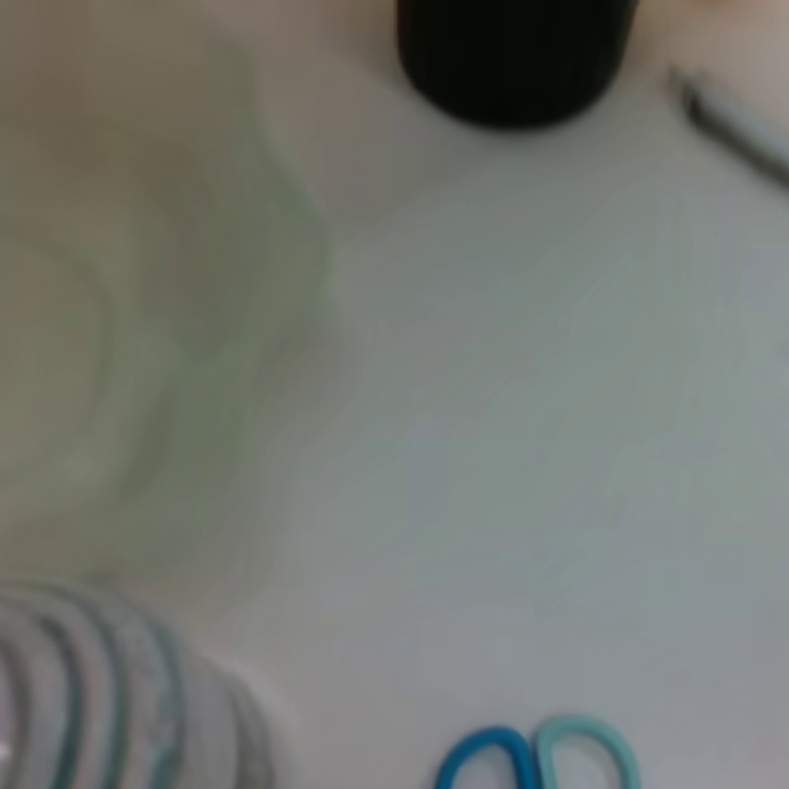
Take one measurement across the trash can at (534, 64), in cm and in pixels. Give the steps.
Physical size: about 7.1 cm
Edge pixels: (403, 64), (618, 64)
Size in the image = 618 - 403 = 215 px
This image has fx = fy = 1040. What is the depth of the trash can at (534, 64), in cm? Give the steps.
Depth = focal length * physical size / size in the image = 1040 * 7.1 / 215 = 34.3 cm
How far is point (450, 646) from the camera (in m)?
0.29
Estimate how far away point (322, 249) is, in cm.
27.2
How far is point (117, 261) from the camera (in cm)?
31.7
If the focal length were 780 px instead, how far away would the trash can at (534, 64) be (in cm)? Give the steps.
Depth = focal length * physical size / size in the image = 780 * 7.1 / 215 = 25.8 cm
